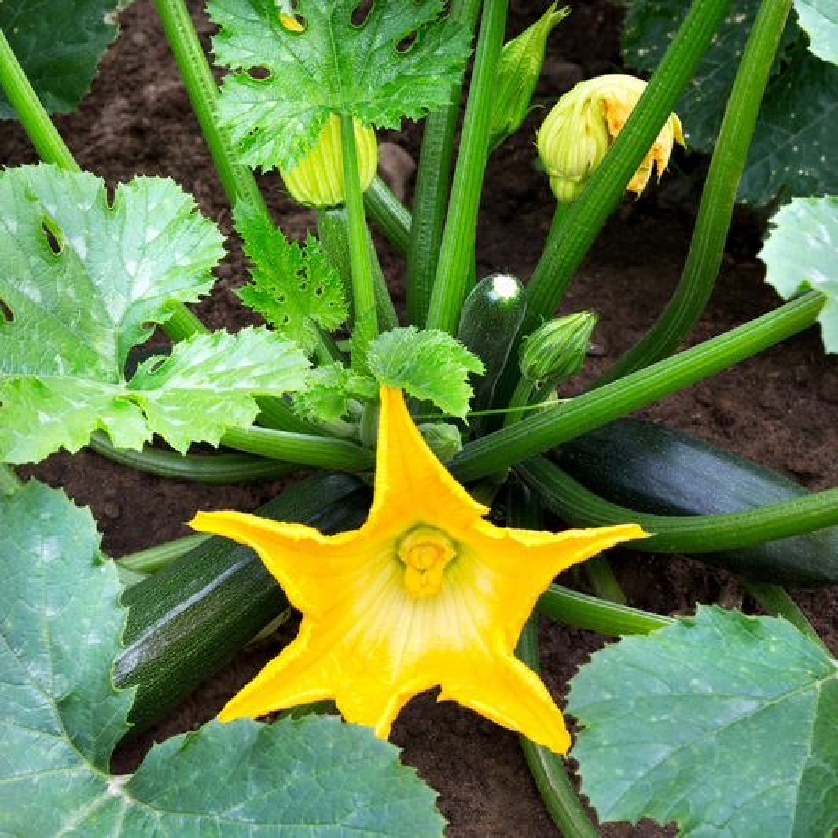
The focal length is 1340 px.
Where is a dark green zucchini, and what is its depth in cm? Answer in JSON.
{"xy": [217, 598], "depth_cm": 56.5}
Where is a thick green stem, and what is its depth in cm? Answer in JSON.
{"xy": [632, 392], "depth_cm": 51.6}
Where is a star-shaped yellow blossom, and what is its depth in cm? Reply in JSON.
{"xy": [409, 598], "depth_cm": 50.6}
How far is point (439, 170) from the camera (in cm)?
59.8
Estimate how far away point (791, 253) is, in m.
0.434
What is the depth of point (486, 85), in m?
0.547
